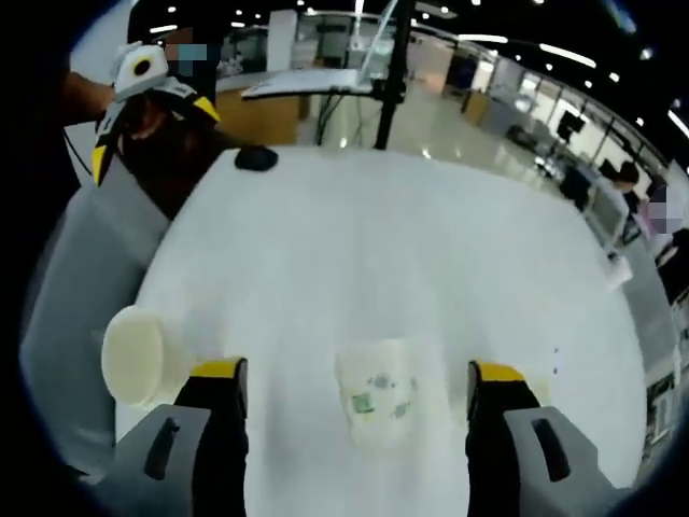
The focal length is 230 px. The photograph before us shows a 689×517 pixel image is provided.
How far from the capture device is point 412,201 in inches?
15.71

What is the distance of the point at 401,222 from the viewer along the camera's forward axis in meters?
0.360

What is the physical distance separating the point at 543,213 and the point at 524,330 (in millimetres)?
447

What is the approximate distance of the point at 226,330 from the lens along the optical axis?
0.722ft

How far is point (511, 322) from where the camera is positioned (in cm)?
27.0

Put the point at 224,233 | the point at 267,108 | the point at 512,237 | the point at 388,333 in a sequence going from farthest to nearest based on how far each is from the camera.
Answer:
the point at 267,108, the point at 512,237, the point at 224,233, the point at 388,333

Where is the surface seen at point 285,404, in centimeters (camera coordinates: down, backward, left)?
(13.9, -18.5, 6.7)

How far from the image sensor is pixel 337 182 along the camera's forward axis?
1.324ft

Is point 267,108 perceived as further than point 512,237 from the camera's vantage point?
Yes

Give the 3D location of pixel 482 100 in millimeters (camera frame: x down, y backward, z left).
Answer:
(-3713, -3687, -2952)

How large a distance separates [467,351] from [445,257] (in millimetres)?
144

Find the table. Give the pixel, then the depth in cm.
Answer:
(431, 248), 33.4 cm

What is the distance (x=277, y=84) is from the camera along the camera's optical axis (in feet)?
1.261

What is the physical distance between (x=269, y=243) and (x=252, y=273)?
0.168 ft

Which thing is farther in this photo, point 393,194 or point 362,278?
point 393,194

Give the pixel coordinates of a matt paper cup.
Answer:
(379, 390)

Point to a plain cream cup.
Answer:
(134,354)

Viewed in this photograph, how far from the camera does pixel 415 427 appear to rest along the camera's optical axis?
0.604 ft

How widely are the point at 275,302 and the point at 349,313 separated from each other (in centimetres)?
8.7

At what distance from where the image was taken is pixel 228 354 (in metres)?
0.204
